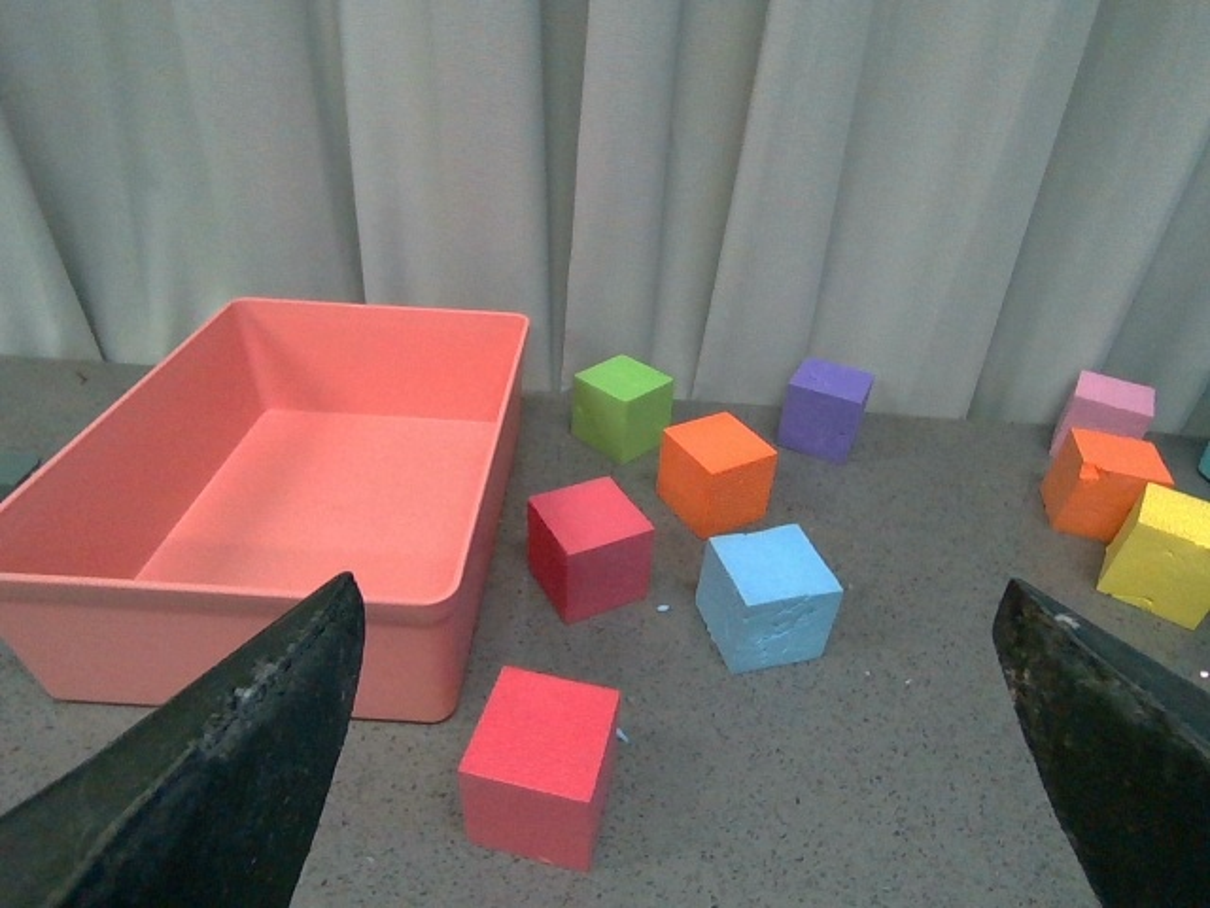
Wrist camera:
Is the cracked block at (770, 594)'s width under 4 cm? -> No
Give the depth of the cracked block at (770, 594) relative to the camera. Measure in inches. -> 16.7 in
